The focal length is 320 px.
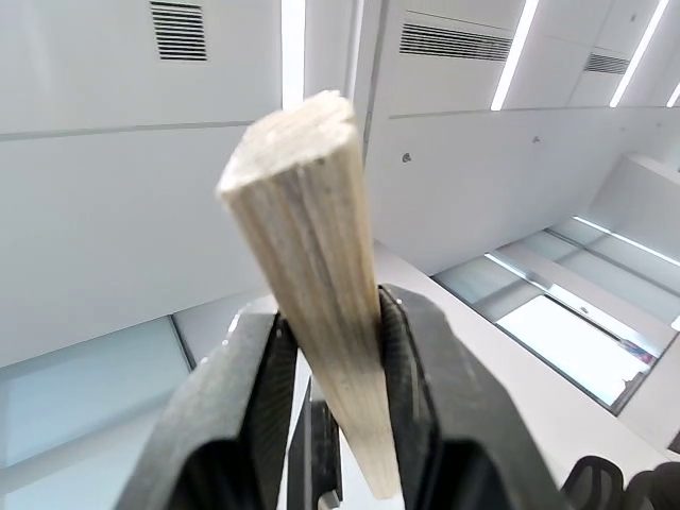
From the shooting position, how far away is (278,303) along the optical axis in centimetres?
7.3

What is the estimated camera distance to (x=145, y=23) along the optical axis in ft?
3.479

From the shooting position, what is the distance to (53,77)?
1004mm

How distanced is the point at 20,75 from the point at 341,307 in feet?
4.782

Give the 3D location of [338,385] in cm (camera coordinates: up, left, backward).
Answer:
(-3.2, 0.0, -9.4)

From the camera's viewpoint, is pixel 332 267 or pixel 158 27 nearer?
pixel 332 267

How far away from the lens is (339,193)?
0.063 metres

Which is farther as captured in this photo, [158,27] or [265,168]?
[158,27]

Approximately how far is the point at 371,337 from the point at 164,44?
1.458 meters

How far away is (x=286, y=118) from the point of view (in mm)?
75

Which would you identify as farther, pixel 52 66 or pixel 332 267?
pixel 52 66

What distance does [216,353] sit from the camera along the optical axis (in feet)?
0.220

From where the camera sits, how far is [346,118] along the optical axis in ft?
0.222

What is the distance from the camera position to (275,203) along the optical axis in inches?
2.43

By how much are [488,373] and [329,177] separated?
0.048 meters

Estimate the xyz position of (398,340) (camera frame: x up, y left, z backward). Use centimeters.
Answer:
(-1.5, -1.3, -7.2)

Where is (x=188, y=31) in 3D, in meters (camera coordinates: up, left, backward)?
(0.856, 0.534, -1.135)

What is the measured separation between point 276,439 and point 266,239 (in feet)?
0.136

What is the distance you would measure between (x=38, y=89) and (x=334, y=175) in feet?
4.748

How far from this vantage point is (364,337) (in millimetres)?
82
